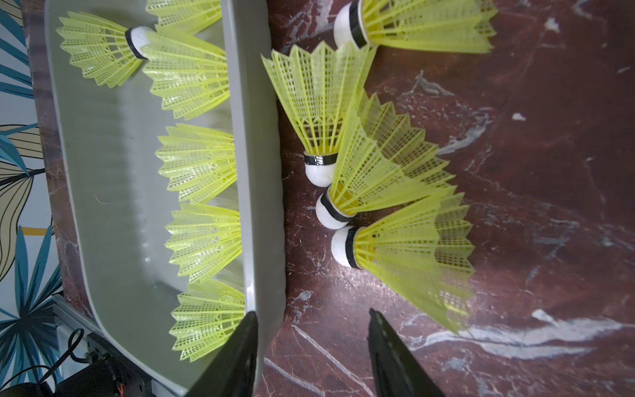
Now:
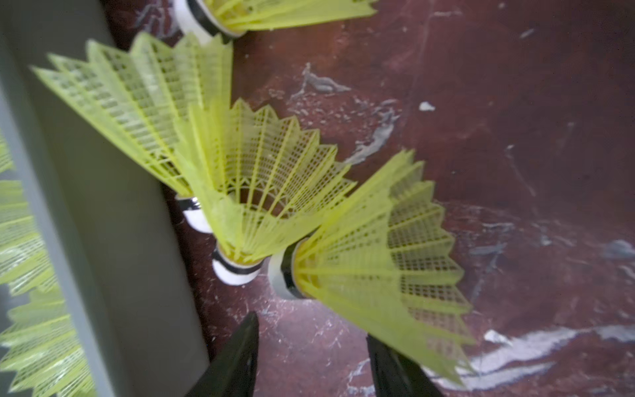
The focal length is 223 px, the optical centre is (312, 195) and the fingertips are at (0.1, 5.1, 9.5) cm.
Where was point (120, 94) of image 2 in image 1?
[298, 77]
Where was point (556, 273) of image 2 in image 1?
[612, 271]
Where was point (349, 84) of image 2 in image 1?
[453, 90]
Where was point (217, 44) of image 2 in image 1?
[364, 51]
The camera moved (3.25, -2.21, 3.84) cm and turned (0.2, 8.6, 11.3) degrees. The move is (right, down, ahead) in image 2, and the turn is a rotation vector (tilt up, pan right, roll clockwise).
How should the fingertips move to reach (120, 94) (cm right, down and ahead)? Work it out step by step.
In image 1: (298, 77)
Lens distortion: small
With the camera's turn undone = (298, 77) rotated by (-0.2, -8.6, -11.3) degrees = (240, 83)
Parallax in x = 240 - 120 = 120 px
Pixels from centre = 240 - 312 = -72 px
Depth = (focal length × move right - pixels from centre × move ahead) / parallax = (223 × 3.25 - (-72) × 3.84) / 120 = (724.75 - (-276.48)) / 120 = 1001.23 / 120 = 8.3 cm
Right of the camera ≈ -7.2 cm
Down from the camera ≈ -3.6 cm
Offset = (right, down, depth) - fingertips = (-7.2, -3.6, 8.3) - (0.1, 5.1, 9.5) = (-7.3, -8.7, -1.2) cm
Between the fingers? no
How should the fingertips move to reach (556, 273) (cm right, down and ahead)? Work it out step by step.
In image 1: (612, 271)
Lens distortion: small
With the camera's turn undone = (612, 271) rotated by (-0.2, -8.6, -11.3) degrees = (541, 212)
Parallax in y = 212 - 273 = -61 px
Pixels from centre = 212 - 195 = 17 px
Depth = (focal length × move down - pixels from centre × move ahead) / parallax = (223 × (-2.21) - 17 × 3.84) / (-61) = (-492.83 - 65.28) / (-61) = -558.11 / (-61) = 9.1 cm
Right of the camera ≈ 9.9 cm
Down from the camera ≈ 3.0 cm
Offset = (right, down, depth) - fingertips = (9.9, 3.0, 9.1) - (0.1, 5.1, 9.5) = (9.8, -2.1, -0.4) cm
Between the fingers? no
